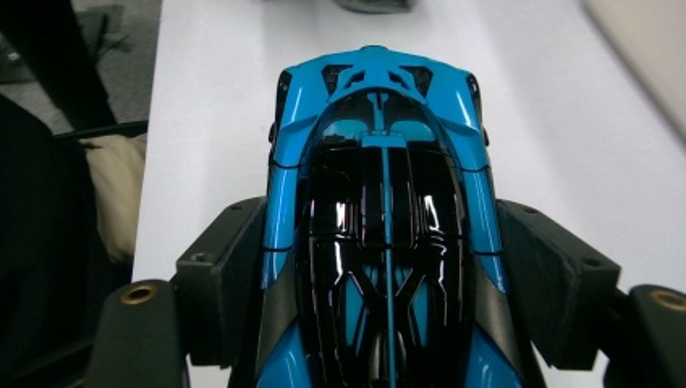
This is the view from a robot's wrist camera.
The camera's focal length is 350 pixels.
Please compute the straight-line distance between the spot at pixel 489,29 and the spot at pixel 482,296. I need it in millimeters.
~244 millimeters
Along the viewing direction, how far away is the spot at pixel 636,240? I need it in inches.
~7.3 inches
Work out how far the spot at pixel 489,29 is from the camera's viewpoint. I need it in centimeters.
~25.6 centimeters
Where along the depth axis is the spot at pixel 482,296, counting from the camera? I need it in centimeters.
~7.5 centimeters
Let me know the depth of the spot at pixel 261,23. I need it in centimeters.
~25.1 centimeters
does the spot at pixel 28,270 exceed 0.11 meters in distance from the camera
yes
